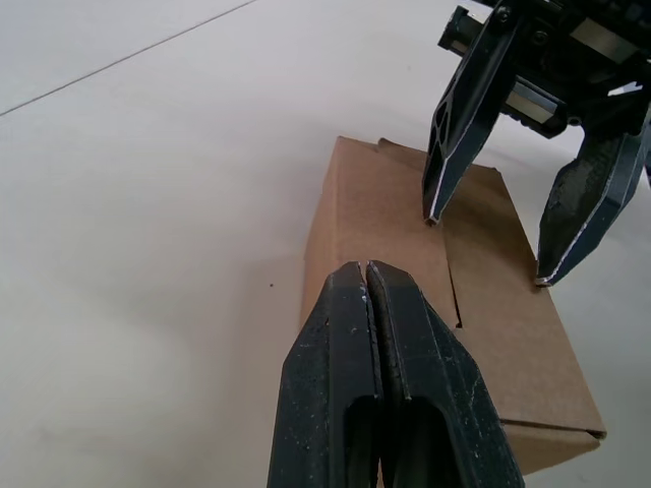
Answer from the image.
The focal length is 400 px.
How far does the camera sit from pixel [395, 277] in centimeters? Just the number.
Answer: 8.1
Report the depth value at pixel [465, 18]. Measure in centimeters. Just the number.
Answer: 13.7
Pixel [511, 233] and pixel [502, 50]: distance in centimeters? Just the number.
Answer: 5.7
Pixel [472, 28] is how far from pixel [330, 248] in centimeters? Just the number.
Answer: 9.2
how far is pixel [395, 277] from pixel [465, 18] in real life
Measure in centimeters. Just the number.
Answer: 10.8
Looking at this photo, what's the depth of pixel [472, 28] in centimeters? Just the number.
Answer: 13.6
How far away from the viewer does pixel [511, 233] sit in centimeters? Just the number.
Answer: 12.6
Which is nearer to the camera, would you say: pixel [508, 447] or pixel [502, 50]?
Answer: pixel [508, 447]
